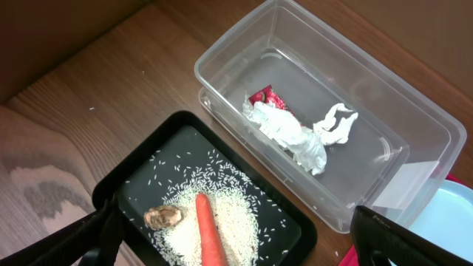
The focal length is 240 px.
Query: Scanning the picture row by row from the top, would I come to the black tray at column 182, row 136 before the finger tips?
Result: Yes.
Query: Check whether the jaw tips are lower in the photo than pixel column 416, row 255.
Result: No.
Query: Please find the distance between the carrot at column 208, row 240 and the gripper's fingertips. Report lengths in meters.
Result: Approximately 0.255 m.
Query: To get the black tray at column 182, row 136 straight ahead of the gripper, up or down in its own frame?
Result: Shift down.
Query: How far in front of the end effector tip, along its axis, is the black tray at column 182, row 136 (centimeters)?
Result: 27.8 cm or so.
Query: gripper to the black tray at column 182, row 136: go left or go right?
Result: It's left for the black tray at column 182, row 136.
